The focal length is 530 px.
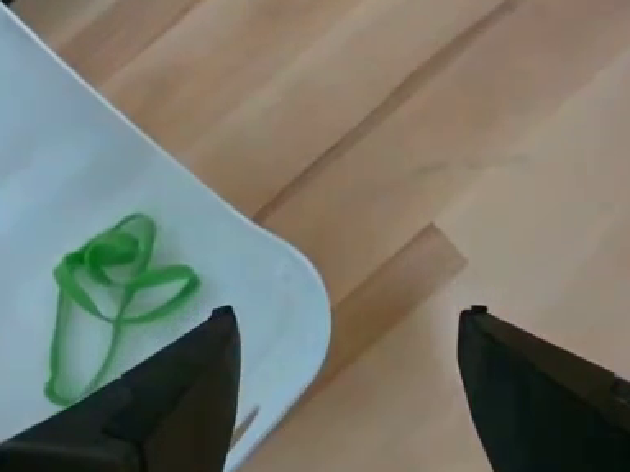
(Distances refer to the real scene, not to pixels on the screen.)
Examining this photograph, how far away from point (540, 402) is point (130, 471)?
5.6cm

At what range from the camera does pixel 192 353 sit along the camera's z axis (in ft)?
0.274

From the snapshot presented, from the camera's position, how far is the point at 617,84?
22.3cm

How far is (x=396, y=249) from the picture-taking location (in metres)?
0.214

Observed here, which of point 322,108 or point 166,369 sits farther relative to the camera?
point 322,108

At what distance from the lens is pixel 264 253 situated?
0.213m

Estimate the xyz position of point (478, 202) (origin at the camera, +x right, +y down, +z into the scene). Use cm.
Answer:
(6.6, -1.4, 21.7)

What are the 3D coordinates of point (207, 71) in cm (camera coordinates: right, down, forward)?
(-4.5, -6.8, 21.9)

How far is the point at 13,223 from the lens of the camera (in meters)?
0.210

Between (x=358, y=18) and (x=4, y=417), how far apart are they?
0.215 meters

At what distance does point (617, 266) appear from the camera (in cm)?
21.6

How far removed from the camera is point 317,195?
0.707 feet

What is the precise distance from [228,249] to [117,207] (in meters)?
0.048

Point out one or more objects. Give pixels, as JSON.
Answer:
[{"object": "green band", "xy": [110, 302]}]

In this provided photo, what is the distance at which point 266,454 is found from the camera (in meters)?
0.206

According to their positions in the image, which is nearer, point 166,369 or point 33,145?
point 166,369

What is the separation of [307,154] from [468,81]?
7.4cm
